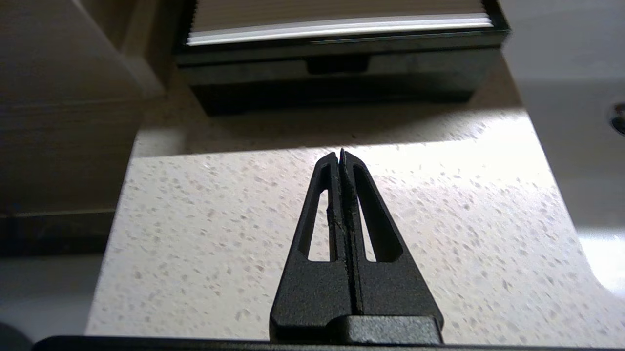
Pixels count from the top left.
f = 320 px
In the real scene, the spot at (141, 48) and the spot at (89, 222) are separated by 348 millimetres, point to point.
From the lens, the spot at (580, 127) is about 370 millimetres away.
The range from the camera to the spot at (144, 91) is 276 millimetres.
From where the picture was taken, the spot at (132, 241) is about 221 millimetres away.
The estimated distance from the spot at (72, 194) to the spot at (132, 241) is 316 millimetres.
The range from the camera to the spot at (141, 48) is 252 millimetres.
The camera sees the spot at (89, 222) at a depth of 478 millimetres.
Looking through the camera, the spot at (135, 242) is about 220 millimetres away.
